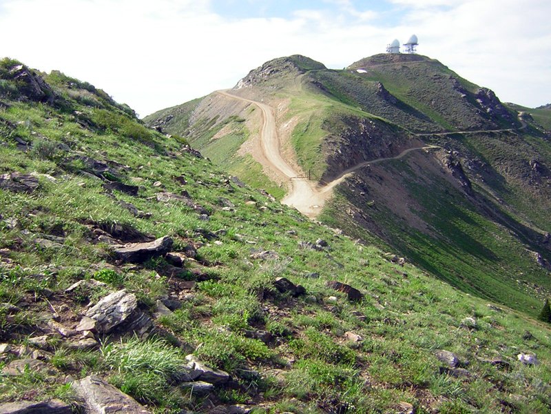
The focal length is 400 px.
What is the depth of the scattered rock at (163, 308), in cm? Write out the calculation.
Edges: (158, 299), (158, 317)
Actual size ≈ 26.4 cm
Apparent size = 317 − 299 = 18 px
Distance from the camera = focal length × actual size ÷ apparent size = 400 × 26.4 ÷ 18 = 586.7 cm
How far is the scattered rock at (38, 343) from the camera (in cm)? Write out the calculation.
Edges: (27, 342), (48, 342)
Actual size ≈ 24.4 cm
Apparent size = 48 − 27 = 21 px
Distance from the camera = focal length × actual size ÷ apparent size = 400 × 24.4 ÷ 21 = 464.8 cm
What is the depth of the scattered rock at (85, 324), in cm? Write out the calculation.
Edges: (76, 325), (96, 325)
Actual size ≈ 25.4 cm
Apparent size = 96 − 76 = 20 px
Distance from the camera = focal length × actual size ÷ apparent size = 400 × 25.4 ÷ 20 = 508.0 cm
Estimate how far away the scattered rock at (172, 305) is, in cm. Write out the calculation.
Edges: (161, 301), (182, 305)
Actual size ≈ 33.6 cm
Apparent size = √((182 − 161)² + (305 − 301)²) = 21 px
Distance from the camera = focal length × actual size ÷ apparent size = 400 × 33.6 ÷ 21 = 640.0 cm
